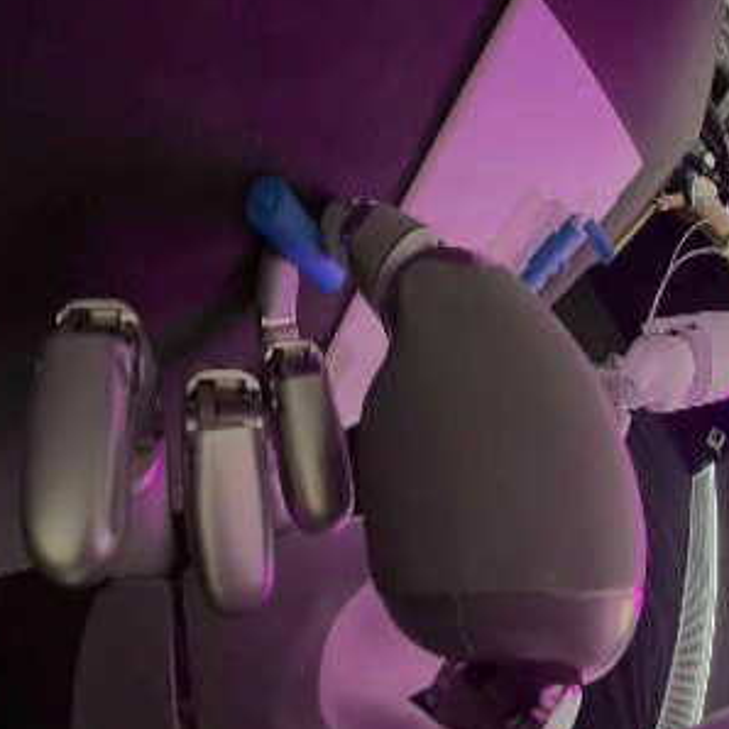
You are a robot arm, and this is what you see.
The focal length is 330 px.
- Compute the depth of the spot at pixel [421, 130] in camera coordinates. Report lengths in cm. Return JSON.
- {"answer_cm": 11.0}
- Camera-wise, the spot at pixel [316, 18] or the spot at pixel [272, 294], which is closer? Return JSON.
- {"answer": "spot at pixel [316, 18]"}
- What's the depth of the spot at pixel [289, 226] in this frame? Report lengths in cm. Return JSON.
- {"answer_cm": 10.2}
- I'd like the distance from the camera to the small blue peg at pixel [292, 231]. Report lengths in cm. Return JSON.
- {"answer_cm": 10.5}
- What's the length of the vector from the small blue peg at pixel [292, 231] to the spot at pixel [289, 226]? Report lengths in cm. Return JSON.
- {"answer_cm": 0.3}
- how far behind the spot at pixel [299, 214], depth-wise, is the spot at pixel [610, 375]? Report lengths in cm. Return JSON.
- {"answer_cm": 30.9}
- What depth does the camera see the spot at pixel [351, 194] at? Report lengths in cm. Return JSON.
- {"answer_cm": 11.9}
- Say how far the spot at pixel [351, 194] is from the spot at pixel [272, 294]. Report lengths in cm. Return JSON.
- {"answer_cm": 4.4}
